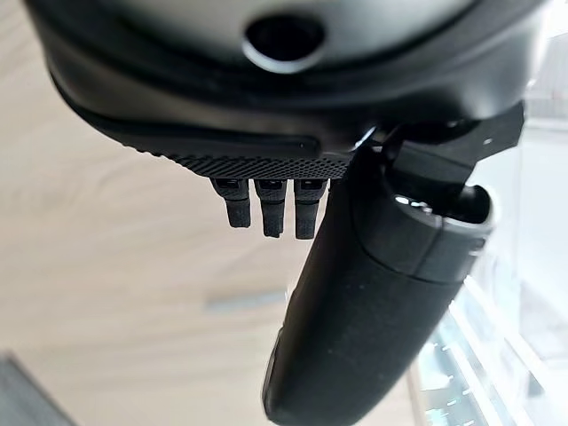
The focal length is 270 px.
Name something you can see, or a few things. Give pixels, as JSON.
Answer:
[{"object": "metal handle", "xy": [247, 301]}]

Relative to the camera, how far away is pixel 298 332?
6.7 cm

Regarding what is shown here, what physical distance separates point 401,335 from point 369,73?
53mm

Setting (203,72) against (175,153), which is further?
(175,153)

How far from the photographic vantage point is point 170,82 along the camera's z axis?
0.154 feet

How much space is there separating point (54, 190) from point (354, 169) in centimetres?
50.7

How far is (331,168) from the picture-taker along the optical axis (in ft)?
0.29

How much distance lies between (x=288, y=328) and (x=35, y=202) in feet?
1.73

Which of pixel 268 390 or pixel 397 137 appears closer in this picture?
pixel 397 137

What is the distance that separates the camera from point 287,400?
76 mm

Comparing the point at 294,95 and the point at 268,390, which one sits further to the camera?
the point at 268,390

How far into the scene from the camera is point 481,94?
0.05 m

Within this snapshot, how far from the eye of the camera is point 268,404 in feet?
0.27

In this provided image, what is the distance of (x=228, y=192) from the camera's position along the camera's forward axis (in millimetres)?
149

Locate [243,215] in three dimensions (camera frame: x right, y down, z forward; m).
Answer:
(-0.038, -0.006, 0.191)

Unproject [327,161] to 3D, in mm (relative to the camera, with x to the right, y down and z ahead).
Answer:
(9, -19, 84)

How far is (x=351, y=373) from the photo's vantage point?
6.6 centimetres
